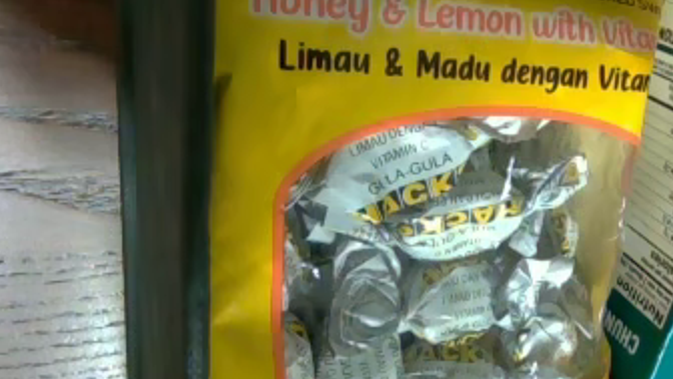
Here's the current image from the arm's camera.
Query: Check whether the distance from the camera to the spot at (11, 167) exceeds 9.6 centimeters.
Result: Yep.
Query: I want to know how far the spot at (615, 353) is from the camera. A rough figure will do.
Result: 16 centimeters.
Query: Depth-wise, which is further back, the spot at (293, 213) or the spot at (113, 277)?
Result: The spot at (113, 277).
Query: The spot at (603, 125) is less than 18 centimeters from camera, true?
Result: Yep.
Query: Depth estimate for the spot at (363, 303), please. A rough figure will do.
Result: 12 centimeters.
